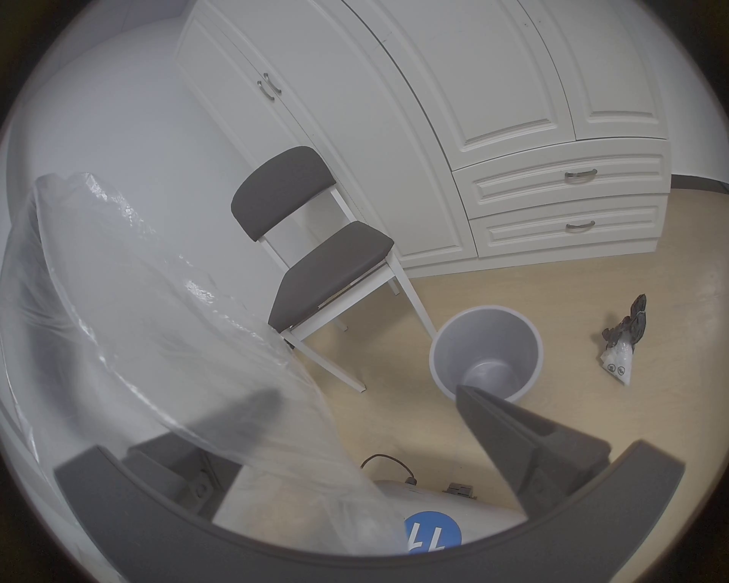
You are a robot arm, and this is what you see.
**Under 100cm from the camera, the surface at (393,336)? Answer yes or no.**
Yes

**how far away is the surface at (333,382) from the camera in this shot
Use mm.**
Depth: 809mm.

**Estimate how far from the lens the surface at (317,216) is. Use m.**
0.920m or so.

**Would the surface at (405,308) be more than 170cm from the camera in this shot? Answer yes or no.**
No

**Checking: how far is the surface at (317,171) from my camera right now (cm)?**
Approximately 62.2cm.

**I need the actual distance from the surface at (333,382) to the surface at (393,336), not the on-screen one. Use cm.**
About 33.2cm.

